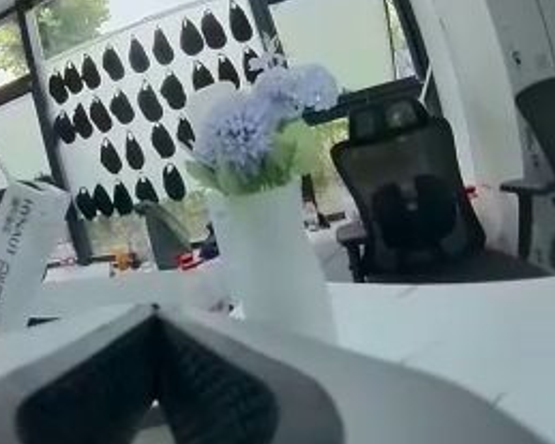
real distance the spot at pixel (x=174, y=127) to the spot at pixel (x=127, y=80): 0.48 meters
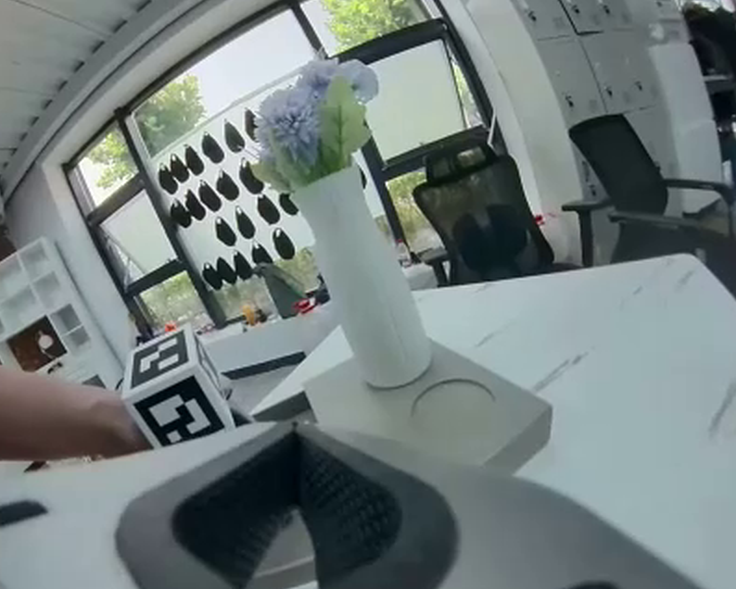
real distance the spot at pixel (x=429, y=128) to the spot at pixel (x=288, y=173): 2.03 meters
